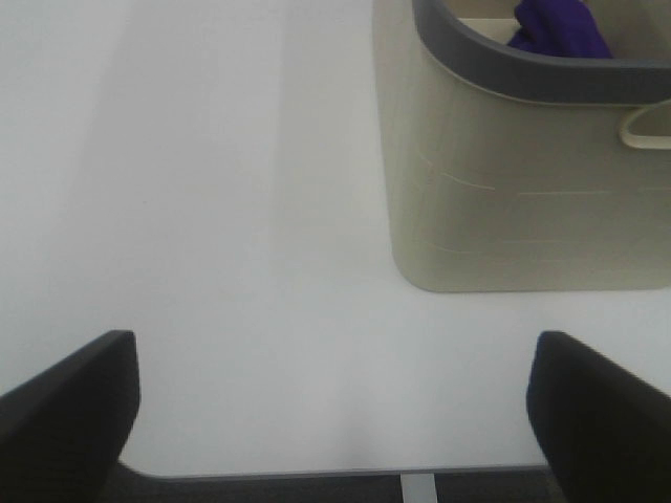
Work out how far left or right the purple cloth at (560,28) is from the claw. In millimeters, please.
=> 185 mm to the right
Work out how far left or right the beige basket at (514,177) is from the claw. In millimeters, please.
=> 84 mm to the right
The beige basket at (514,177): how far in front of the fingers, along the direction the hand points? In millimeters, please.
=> roughly 131 mm
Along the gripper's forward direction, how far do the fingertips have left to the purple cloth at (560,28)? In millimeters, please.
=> roughly 344 mm
